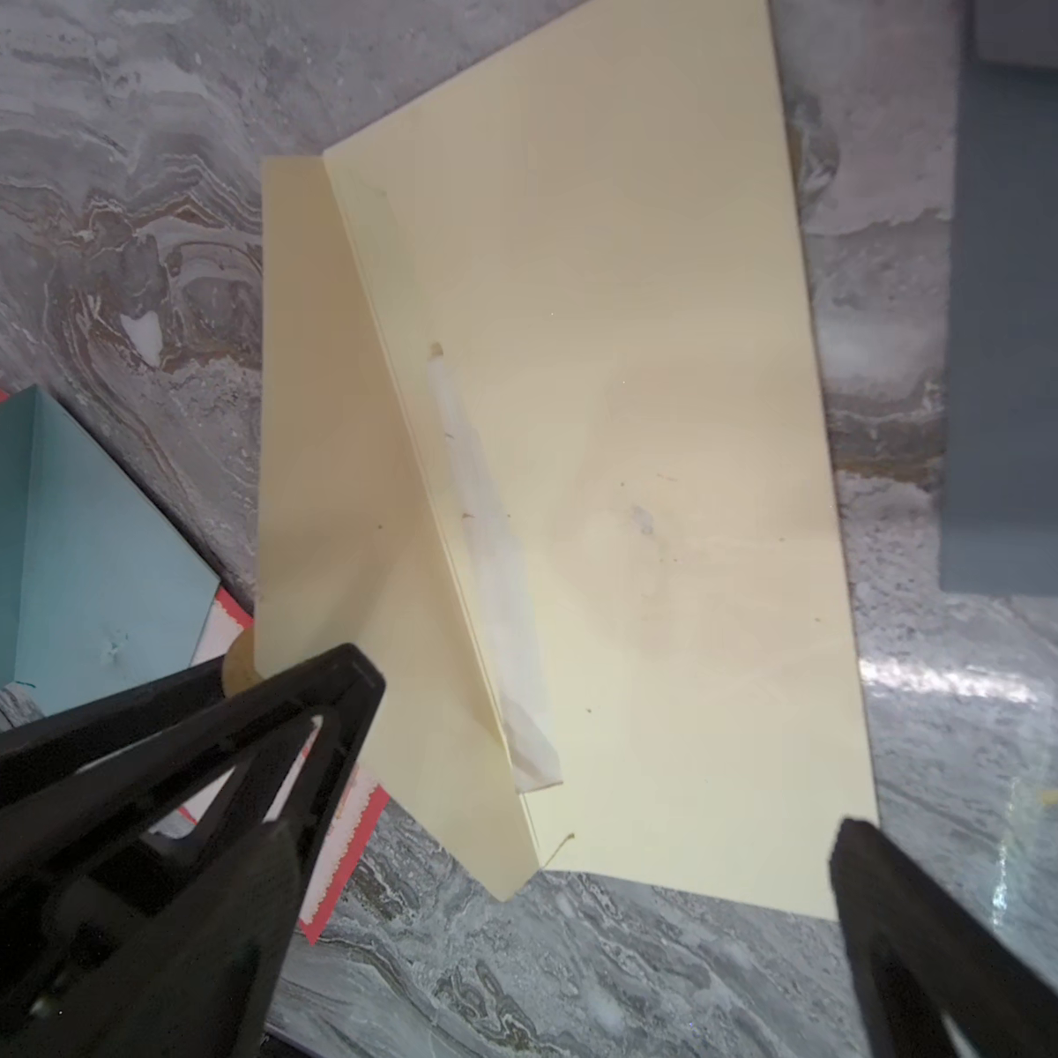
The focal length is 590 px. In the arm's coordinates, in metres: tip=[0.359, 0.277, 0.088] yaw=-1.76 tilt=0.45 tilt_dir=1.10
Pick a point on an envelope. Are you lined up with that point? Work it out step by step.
Envelope: at (547, 509)
Spot straight below the gripper: (679, 628)
Gap right in the image ≈ -0.039 m
Gap up in the image ≈ 0.026 m
Image right, in the arm's axes = (cos(yaw), sin(yaw)) = (cos(-1.76), sin(-1.76)) = (-0.188, -0.982)
Image up, in the arm's axes = (-sin(yaw), cos(yaw)) = (0.982, -0.188)
Move = gap right × image right + gap up × image up = -0.039 × (-0.188, -0.982) + 0.026 × (0.982, -0.188) = (0.033, 0.033) m
Target = tip + move = (0.359, 0.277) + (0.033, 0.033) = (0.392, 0.310) m
Distance to move = √(0.033² + 0.033²) = 0.047 m
Lined up (within 0.02 m)? 0.047 ≥ 0.02, so no
